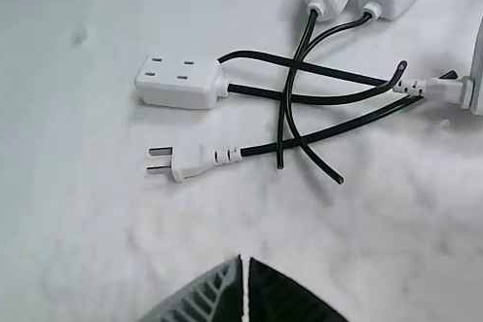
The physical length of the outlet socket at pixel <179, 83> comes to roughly 5.6 cm.
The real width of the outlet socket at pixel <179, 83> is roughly 2.9 cm.
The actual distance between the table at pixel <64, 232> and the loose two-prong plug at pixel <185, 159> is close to 7.9 cm.
